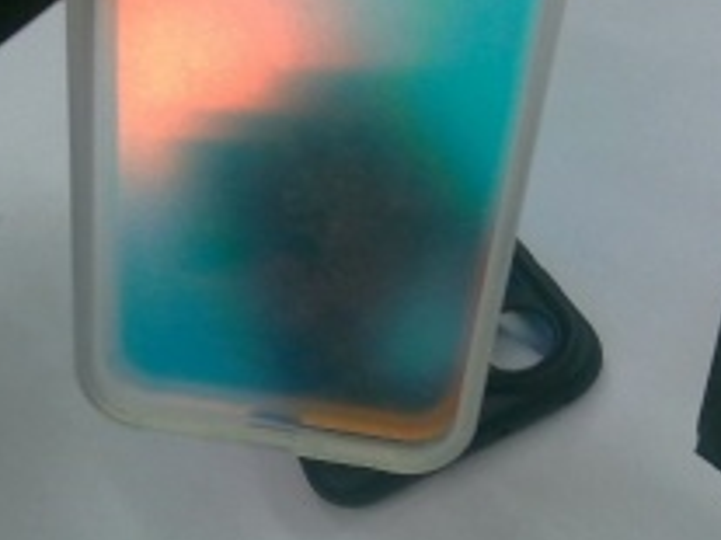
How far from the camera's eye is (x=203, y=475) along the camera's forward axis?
0.200 m

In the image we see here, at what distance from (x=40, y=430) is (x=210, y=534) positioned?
7.7 cm

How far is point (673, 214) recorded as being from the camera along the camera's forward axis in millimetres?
210

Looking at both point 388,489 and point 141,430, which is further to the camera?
point 141,430

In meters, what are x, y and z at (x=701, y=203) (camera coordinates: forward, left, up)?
(0.210, -0.088, 0.017)

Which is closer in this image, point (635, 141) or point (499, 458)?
point (499, 458)

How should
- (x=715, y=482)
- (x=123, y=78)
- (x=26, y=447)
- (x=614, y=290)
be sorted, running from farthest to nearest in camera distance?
(x=26, y=447) > (x=614, y=290) > (x=715, y=482) > (x=123, y=78)

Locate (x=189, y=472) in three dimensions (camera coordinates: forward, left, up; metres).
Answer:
(0.202, 0.047, -0.056)

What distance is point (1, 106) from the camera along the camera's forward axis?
0.376 metres

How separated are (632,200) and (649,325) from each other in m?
0.042

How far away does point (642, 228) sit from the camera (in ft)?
0.690

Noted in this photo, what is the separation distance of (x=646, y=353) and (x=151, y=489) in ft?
0.434

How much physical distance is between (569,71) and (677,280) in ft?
0.303

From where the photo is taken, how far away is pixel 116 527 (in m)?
0.197

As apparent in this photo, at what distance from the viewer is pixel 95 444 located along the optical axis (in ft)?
0.715

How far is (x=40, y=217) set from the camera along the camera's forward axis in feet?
0.991

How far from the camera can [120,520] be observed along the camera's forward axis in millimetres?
198

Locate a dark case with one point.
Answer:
(541, 353)
